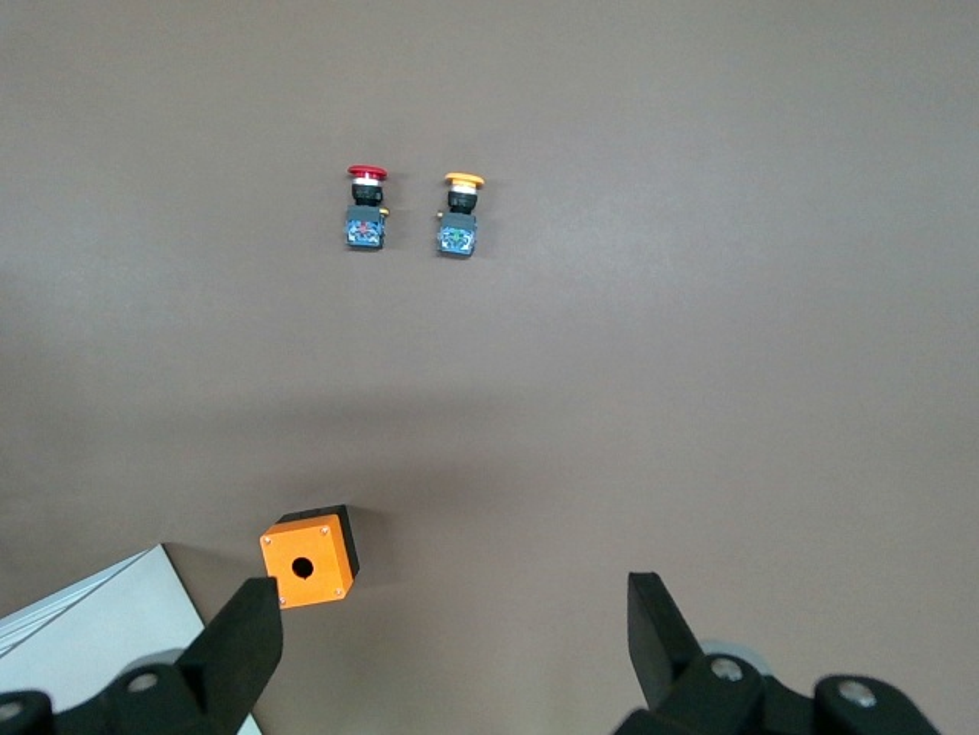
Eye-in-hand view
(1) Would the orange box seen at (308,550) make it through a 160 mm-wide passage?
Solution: yes
